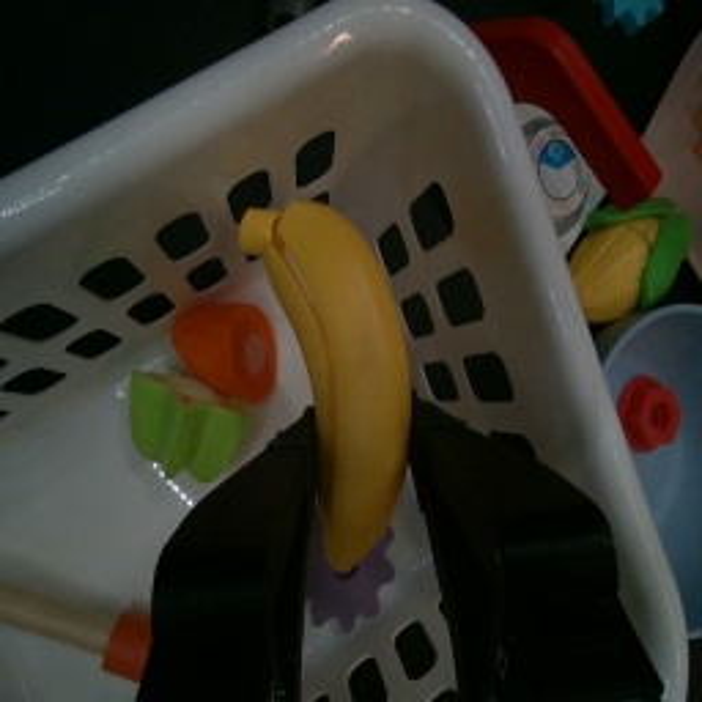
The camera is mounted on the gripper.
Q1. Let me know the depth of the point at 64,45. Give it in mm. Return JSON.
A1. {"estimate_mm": 201}

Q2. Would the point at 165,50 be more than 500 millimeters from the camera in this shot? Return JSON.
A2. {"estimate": false}

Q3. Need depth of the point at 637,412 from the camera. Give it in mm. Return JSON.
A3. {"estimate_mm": 233}

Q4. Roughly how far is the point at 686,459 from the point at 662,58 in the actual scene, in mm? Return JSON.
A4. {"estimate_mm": 185}

